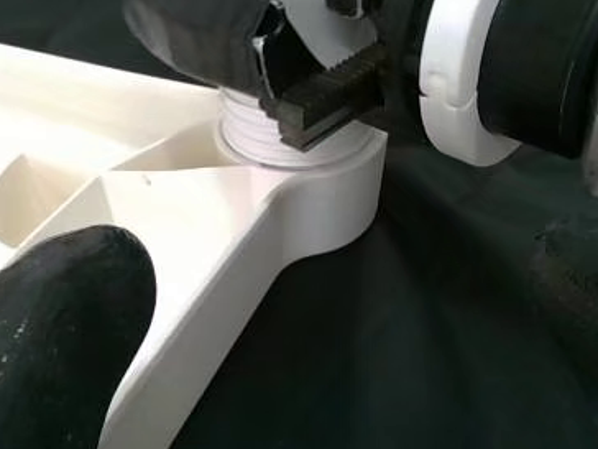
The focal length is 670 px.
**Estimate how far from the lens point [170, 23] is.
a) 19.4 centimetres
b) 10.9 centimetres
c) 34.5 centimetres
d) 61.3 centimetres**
a) 19.4 centimetres

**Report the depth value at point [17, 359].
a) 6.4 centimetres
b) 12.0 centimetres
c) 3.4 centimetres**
a) 6.4 centimetres

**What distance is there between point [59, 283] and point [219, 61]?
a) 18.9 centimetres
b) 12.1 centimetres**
b) 12.1 centimetres

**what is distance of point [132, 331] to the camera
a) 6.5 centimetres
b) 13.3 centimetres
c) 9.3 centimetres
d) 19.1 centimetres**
c) 9.3 centimetres

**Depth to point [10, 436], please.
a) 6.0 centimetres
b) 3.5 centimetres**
a) 6.0 centimetres

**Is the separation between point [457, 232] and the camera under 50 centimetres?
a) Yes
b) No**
a) Yes

